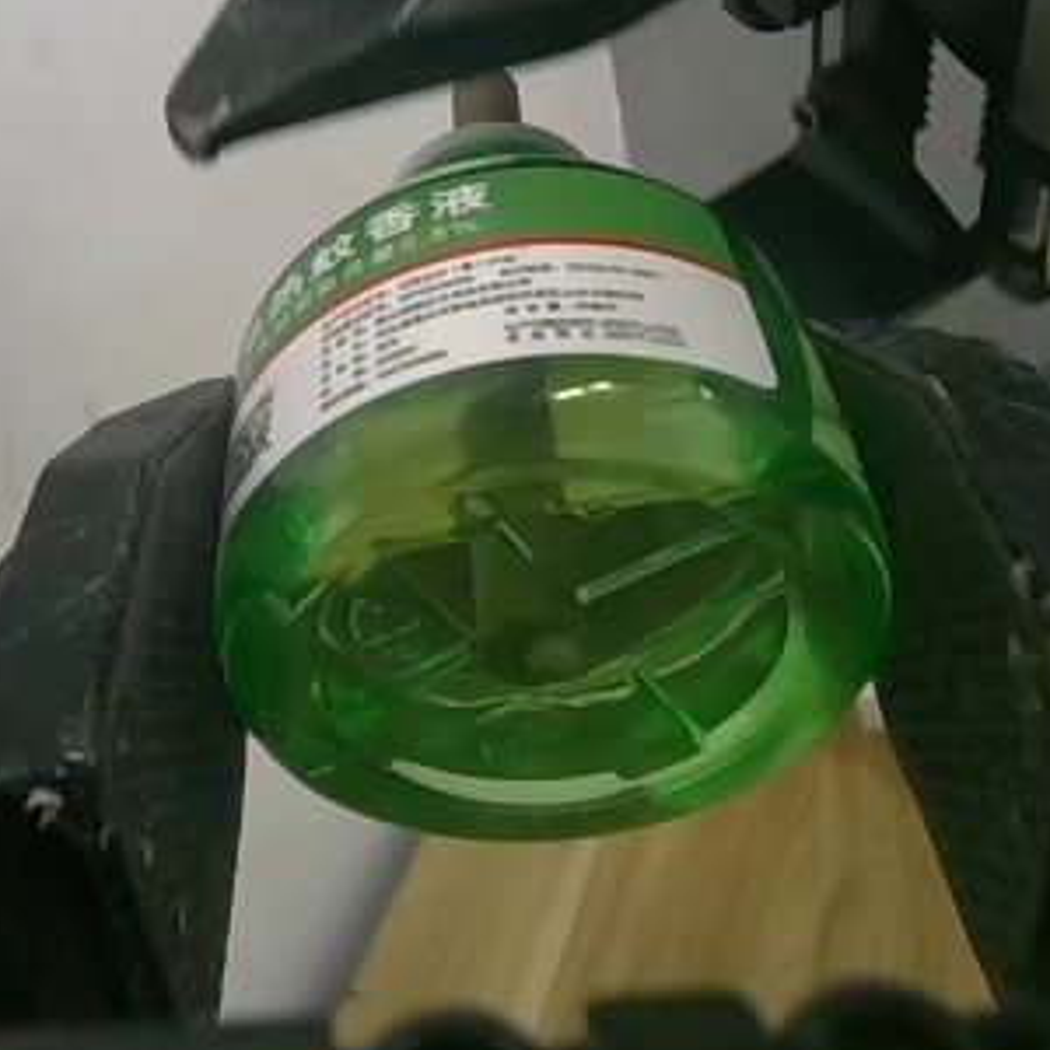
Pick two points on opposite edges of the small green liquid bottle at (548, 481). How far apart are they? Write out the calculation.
Real size ≈ 3.7 cm
Endpoints: (225, 481), (866, 481)
Apparent size = 866 − 225 = 641 px
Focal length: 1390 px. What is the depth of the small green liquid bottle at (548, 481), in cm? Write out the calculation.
Depth = focal length × real size / apparent size = 1390 × 3.7 / 641 = 8.0 cm
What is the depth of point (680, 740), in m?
0.09
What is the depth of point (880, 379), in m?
0.08
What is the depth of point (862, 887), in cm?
38.8
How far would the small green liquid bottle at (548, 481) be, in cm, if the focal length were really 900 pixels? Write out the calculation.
Depth = focal length × real size / apparent size = 900 × 3.7 / 641 = 5.2 cm
